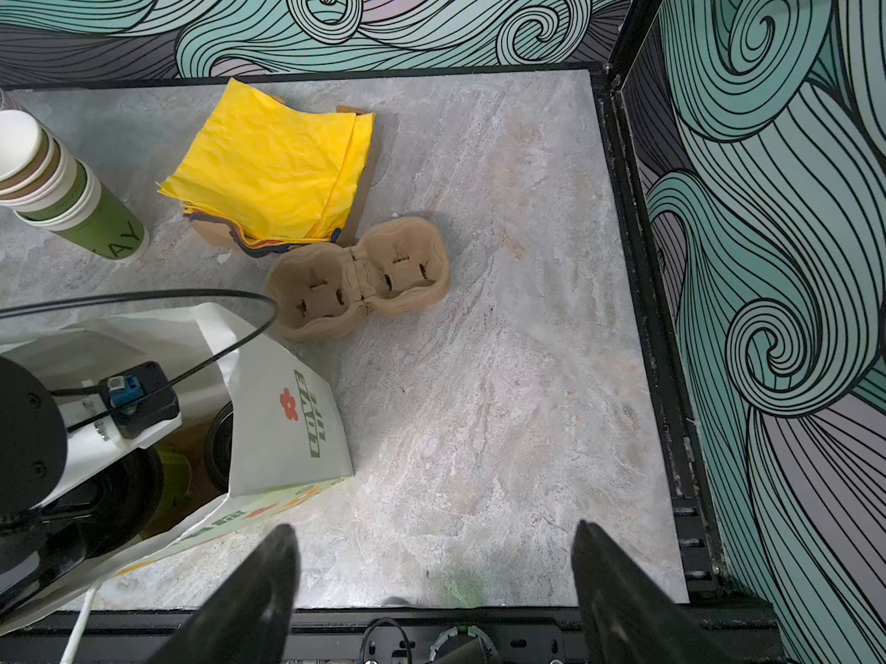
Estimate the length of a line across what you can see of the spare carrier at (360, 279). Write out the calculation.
True span ≈ 21.2 cm
Opposite edges: (278, 304), (447, 253)
Apparent span = √((447 - 278)² + (304 - 253)²) = 177 px
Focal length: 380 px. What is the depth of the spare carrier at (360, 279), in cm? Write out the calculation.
Distance = focal length × true span / apparent span = 380 × 21.2 / 177 = 45.5 cm
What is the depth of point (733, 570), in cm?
44.1
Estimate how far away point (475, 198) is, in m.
0.559
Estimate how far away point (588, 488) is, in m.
0.433
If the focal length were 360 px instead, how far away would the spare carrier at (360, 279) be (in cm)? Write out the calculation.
Distance = focal length × true span / apparent span = 360 × 21.2 / 177 = 43.1 cm
